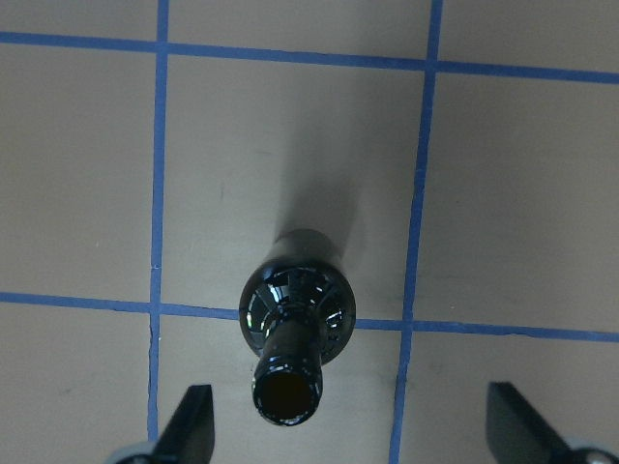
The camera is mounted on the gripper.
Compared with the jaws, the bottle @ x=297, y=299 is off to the left.
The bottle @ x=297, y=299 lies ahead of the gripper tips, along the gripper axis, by 0.09 metres.
